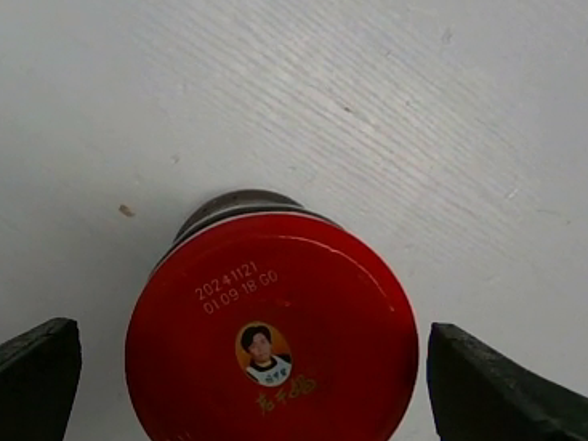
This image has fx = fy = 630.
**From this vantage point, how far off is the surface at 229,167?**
10.4 in

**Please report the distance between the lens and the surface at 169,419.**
4.9 in

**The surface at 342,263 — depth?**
4.8 in

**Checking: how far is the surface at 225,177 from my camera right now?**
10.4 in

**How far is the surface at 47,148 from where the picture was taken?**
10.1 in

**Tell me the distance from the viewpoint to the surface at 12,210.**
10.1 in

